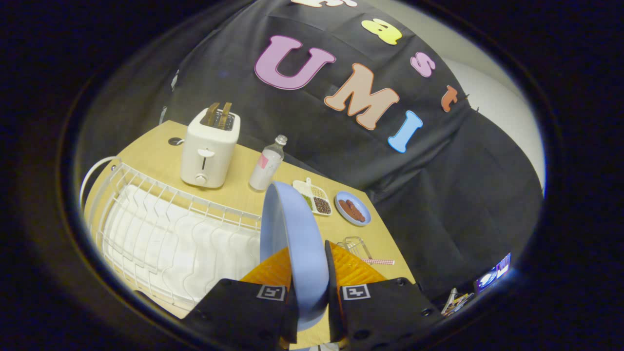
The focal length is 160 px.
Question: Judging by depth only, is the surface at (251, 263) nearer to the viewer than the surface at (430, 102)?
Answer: Yep.

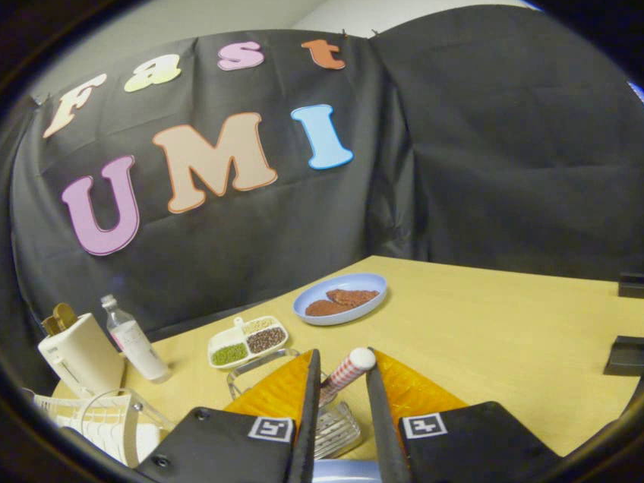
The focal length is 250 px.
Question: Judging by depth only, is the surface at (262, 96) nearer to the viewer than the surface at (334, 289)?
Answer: Nope.

